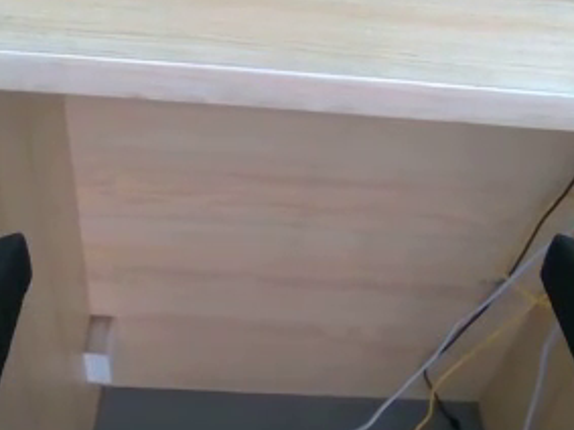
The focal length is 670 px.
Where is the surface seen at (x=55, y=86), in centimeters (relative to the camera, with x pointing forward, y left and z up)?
(29.1, 10.2, 5.6)

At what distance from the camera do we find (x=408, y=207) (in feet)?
3.28

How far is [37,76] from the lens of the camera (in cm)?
28.9

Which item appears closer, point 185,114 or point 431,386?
point 185,114

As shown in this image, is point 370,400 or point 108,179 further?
point 370,400

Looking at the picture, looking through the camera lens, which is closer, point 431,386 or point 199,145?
point 199,145

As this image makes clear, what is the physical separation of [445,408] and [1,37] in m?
1.19

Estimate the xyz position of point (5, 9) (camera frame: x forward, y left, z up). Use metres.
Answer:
(0.314, 0.133, 0.096)

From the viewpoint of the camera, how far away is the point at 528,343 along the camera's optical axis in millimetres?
1151

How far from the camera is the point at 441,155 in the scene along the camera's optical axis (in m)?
0.94

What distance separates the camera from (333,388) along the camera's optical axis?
4.222 ft

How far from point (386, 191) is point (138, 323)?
48.4 centimetres

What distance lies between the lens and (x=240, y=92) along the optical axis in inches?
11.84

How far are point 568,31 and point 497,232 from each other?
0.71 metres

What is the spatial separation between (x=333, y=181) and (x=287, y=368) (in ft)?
1.44

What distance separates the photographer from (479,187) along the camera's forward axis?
3.220 feet

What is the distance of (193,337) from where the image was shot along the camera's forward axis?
1.17 meters

